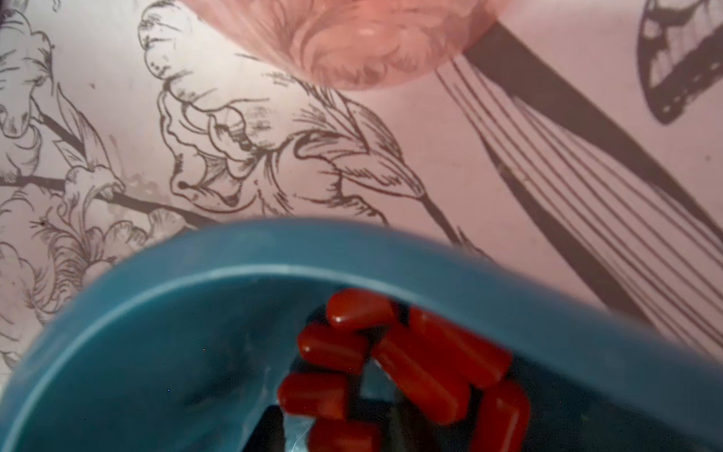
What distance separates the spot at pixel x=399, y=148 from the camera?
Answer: About 10.4 cm
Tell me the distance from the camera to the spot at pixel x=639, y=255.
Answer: About 9.1 cm
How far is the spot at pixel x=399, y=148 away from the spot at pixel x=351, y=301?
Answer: About 4.0 cm
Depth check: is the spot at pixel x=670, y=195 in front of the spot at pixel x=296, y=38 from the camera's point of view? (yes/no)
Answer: Yes
